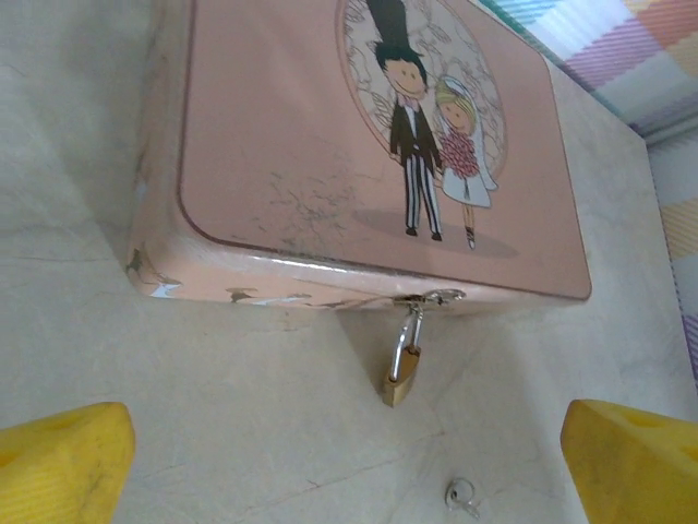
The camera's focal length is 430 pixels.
Q: camera distance: the spot at pixel column 257, row 349 less than the small silvery key at pixel column 462, row 499?
A: Yep.
Q: What's the camera's distance to the brass padlock at pixel column 400, row 371, in centimetres? Roughly is fine.
A: 24 cm.
Q: Relative to the camera, is the spot at pixel column 177, row 168 nearer than the pink illustrated tin at pixel column 327, row 143?
A: Yep.
Q: Depth-wise, the spot at pixel column 46, row 21 or the spot at pixel column 269, row 98: which comes first?
A: The spot at pixel column 269, row 98.
Q: depth check: the spot at pixel column 98, row 135 beyond the spot at pixel column 238, row 245?
A: Yep.
Q: Give me the depth of the spot at pixel column 194, row 150. In centimetres, please. Roughly is fine.
A: 13 cm.
Q: How much is the distance from the brass padlock at pixel column 400, row 371 to the spot at pixel column 46, row 21, in centimetres? Roughly is fine.
A: 24 cm.
